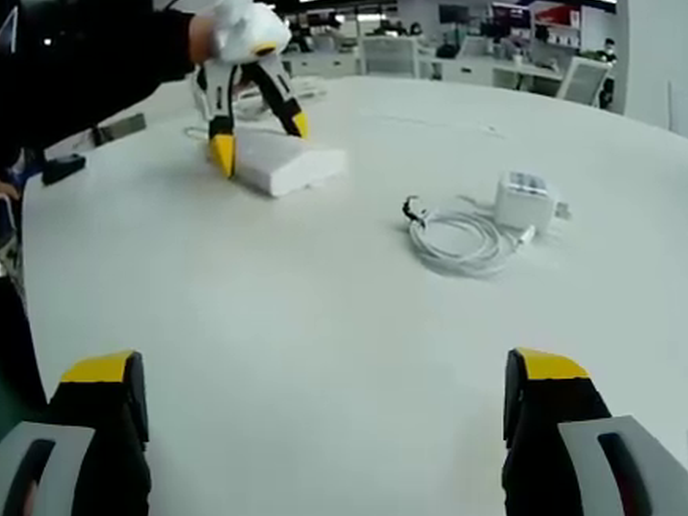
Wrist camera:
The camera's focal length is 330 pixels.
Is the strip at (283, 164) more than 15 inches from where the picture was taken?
No.
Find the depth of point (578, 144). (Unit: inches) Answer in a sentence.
Point (578, 144) lies at roughly 16.1 inches from the camera.
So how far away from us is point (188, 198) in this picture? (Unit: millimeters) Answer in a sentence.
Along the camera's viewing axis, point (188, 198) is 317 millimeters out.
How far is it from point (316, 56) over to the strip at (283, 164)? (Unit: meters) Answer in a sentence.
A string stretched from point (316, 56) to the strip at (283, 164) would measure 3.057 meters.
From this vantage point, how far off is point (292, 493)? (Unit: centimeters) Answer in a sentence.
Along the camera's viewing axis, point (292, 493) is 10.4 centimeters out.
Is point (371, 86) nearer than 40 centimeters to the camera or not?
No.
